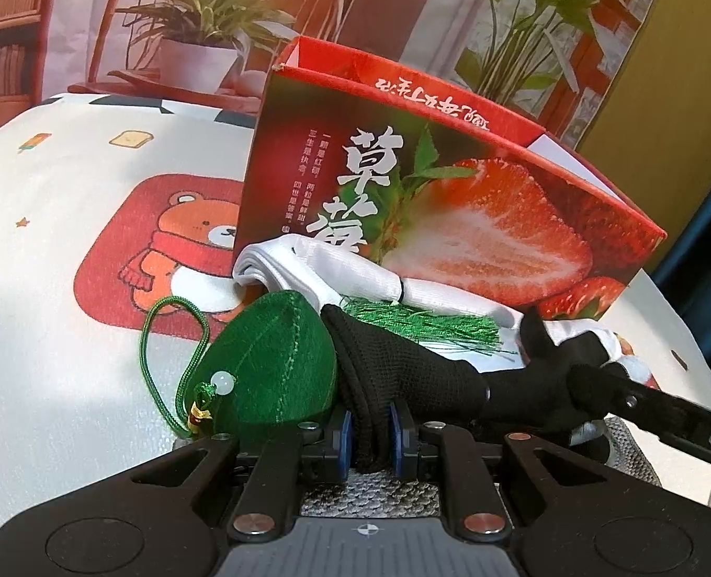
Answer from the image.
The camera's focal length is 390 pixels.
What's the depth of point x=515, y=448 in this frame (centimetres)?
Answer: Estimated at 8.2 centimetres.
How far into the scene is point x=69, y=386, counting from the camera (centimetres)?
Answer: Depth: 14.5 centimetres.
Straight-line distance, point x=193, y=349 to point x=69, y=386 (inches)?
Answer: It's about 2.7 inches.
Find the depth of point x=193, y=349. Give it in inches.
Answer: Approximately 7.4 inches.
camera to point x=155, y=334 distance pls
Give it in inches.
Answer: 7.3 inches, roughly.
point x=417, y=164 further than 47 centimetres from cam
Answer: no
